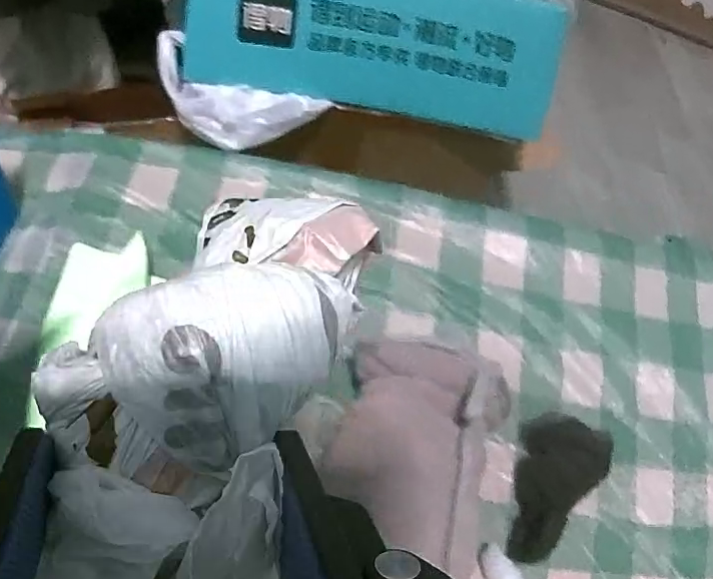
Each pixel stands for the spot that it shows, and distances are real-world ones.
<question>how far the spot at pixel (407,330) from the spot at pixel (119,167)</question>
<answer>roughly 21.6 centimetres</answer>
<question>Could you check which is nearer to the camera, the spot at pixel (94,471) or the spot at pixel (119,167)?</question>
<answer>the spot at pixel (94,471)</answer>
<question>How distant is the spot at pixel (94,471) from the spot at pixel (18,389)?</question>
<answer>roughly 23.5 centimetres</answer>
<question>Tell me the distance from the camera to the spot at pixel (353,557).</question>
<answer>roughly 8.2 centimetres</answer>
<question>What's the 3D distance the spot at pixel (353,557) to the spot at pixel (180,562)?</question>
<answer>roughly 3.5 centimetres</answer>
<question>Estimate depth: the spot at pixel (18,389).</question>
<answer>roughly 28.9 centimetres</answer>
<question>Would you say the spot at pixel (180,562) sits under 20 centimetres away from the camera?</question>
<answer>yes</answer>
